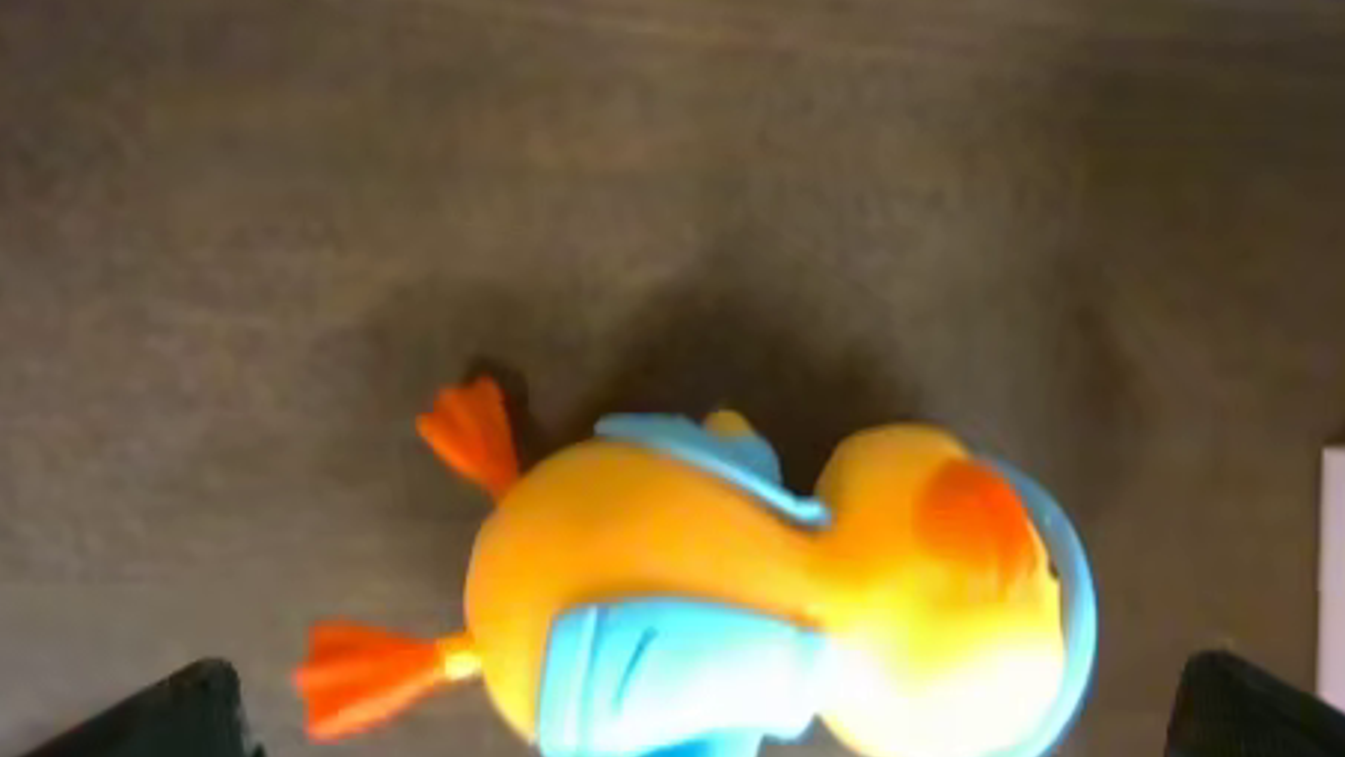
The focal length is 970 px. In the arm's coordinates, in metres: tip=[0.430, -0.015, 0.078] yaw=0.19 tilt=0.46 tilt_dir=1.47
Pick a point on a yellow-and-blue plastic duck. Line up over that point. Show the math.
Yellow-and-blue plastic duck: pixel (794, 615)
Going straight down, the gripper lands at: (673, 604)
Offset right in the picture ~ 0.018 m
Offset up in the picture ~ -0.003 m
Picture right, in the arm's axes = (cos(yaw), sin(yaw)) = (cos(0.19), sin(0.19)) = (0.982, 0.189)
Picture up, in the arm's axes = (-sin(yaw), cos(yaw)) = (-0.189, 0.982)
Move = offset right * picture right + offset up * picture up = 0.018 * (0.982, 0.189) + (-0.003) * (-0.189, 0.982) = (0.018, 0.000) m
Goal = tip + move = (0.430, -0.015) + (0.018, 0.000) = (0.448, -0.015) m
Length of the move = sqrt(0.018**2 + 0.000**2) = 0.018 m
Lined up before moving (within 0.02 m)? 0.018 < 0.02, so yes
